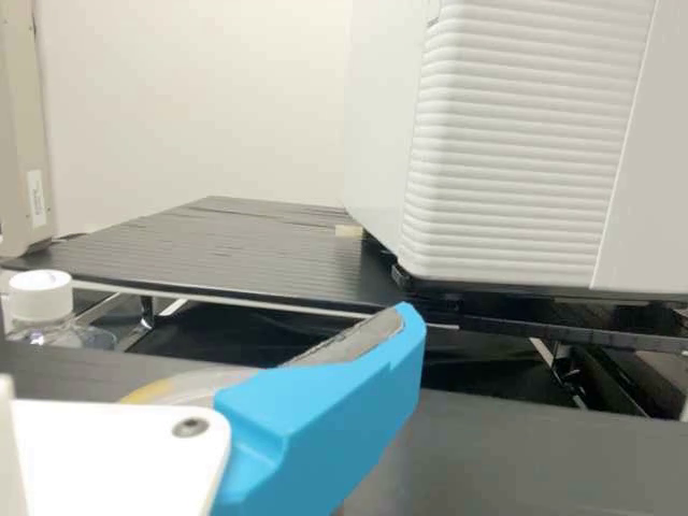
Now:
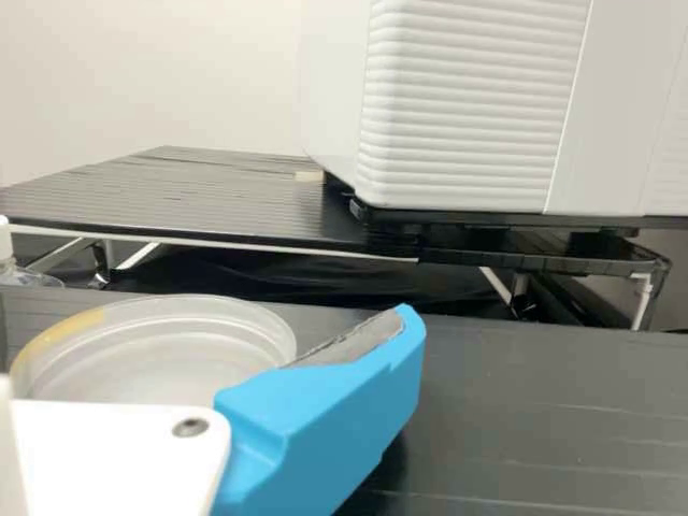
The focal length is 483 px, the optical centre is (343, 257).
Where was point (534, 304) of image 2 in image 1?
[578, 369]
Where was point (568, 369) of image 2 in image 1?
[619, 467]
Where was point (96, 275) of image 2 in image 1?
[141, 321]
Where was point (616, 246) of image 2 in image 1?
[666, 322]
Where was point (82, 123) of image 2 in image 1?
[136, 172]
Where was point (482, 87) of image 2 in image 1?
[526, 166]
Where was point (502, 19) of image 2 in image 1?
[547, 103]
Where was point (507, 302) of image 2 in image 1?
[550, 364]
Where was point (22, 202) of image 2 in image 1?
[80, 257]
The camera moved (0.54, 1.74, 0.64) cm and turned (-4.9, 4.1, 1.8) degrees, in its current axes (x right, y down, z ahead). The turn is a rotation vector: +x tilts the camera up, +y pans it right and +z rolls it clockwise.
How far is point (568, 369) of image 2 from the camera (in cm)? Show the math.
In image 1: (619, 467)
Lens distortion: small
Without the rotation = (619, 467) rotated by (4.9, -4.1, -1.8) degrees = (573, 405)
Shift in y = 405 - 369 = 36 px
Pixels from centre = 405 - 257 = 148 px
Depth = (focal length * move down - pixels from centre * move ahead) / shift = (483 * 1.74 - 148 * 0.64) / 36 = (840.42 - 94.72) / 36 = 745.7 / 36 = 20.7 cm
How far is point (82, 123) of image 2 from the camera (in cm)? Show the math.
In image 1: (136, 172)
Lens distortion: small
Without the rotation = (136, 172) rotated by (4.9, -4.1, -1.8) degrees = (86, 132)
Shift in y = 132 - 123 = 9 px, too small to triangulate
Depth: about 98.8 cm
